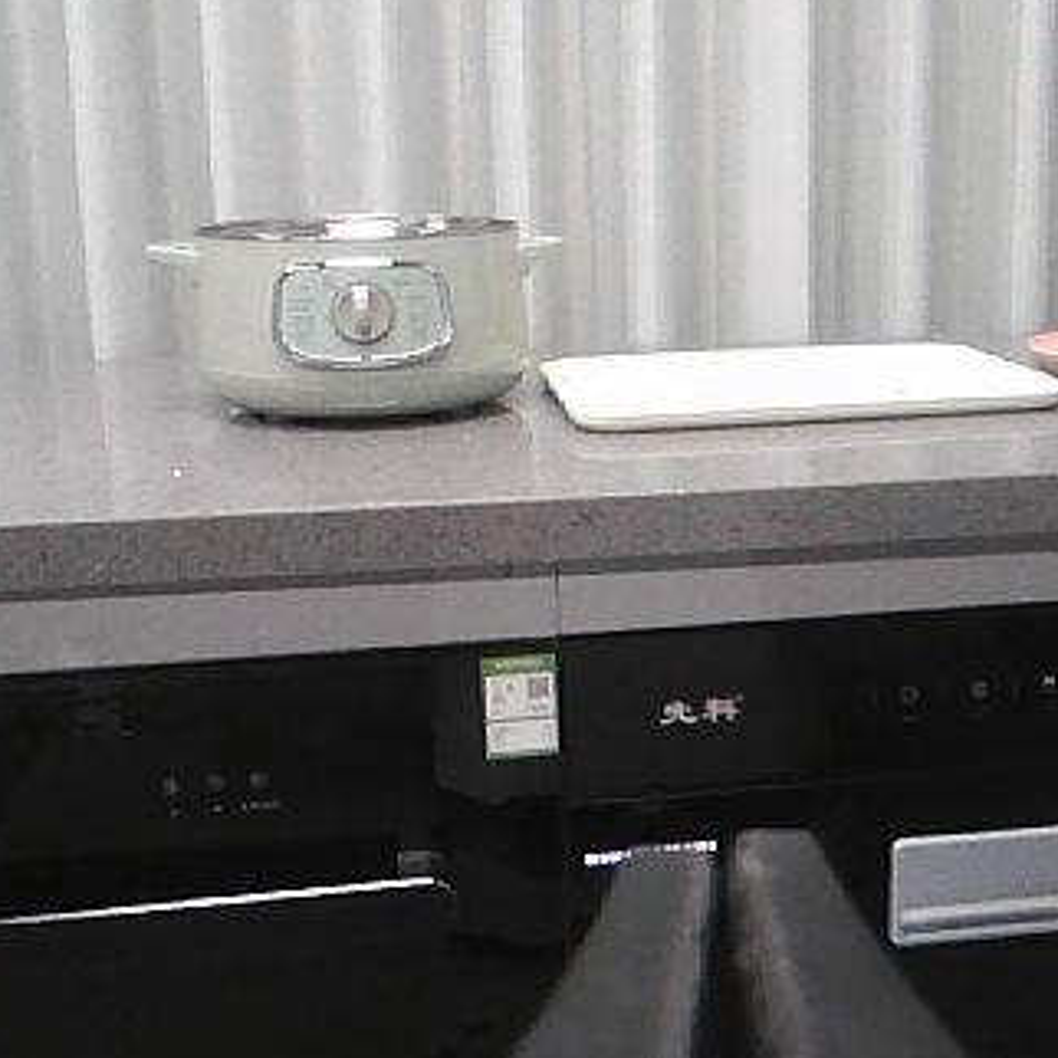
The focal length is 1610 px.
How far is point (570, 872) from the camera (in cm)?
101.9
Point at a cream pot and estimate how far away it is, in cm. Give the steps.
Pixel: (333, 313)
Opposite edges: (198, 315), (524, 315)
Size in the image = 524 − 198 = 326 px
Real size ≈ 23.1 cm
Depth = focal length × real size ÷ size in the image = 1610 × 23.1 ÷ 326 = 114.1 cm
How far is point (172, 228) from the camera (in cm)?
152.6
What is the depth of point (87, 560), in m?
0.914
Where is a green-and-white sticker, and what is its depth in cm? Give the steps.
Pixel: (517, 681)
Opposite edges: (519, 655), (519, 757)
Size in the image = 757 − 655 = 102 px
Real size ≈ 6.5 cm
Depth = focal length × real size ÷ size in the image = 1610 × 6.5 ÷ 102 = 102.6 cm
